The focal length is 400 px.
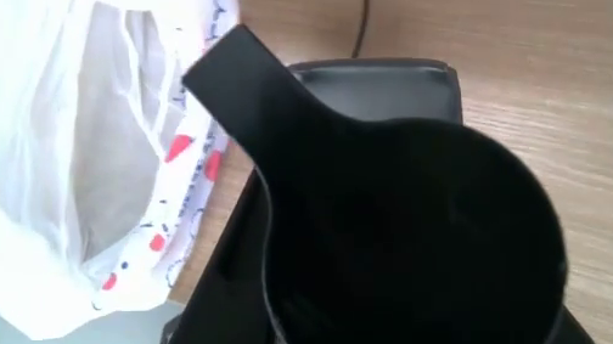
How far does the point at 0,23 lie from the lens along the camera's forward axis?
0.34 m

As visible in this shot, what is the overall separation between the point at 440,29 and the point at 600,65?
124 millimetres

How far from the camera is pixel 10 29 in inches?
13.42

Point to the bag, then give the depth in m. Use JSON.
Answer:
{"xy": [72, 168], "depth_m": 0.403}

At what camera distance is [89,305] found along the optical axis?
1.002ft

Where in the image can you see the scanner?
(376, 77)

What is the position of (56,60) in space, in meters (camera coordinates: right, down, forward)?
(-0.235, -0.106, 0.375)

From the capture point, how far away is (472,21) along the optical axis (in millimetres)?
330

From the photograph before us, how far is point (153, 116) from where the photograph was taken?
1.279ft

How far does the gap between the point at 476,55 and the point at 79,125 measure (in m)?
0.38

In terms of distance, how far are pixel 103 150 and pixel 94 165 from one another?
19mm

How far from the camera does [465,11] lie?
0.33 m

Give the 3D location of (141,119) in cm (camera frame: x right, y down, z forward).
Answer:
(-16.2, -5.2, 39.3)

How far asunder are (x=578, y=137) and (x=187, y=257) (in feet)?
1.11

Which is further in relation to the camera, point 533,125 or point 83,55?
point 83,55

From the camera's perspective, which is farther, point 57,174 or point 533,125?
point 57,174

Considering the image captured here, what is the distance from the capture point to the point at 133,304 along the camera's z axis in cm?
33.4

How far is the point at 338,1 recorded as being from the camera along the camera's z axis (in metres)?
0.36
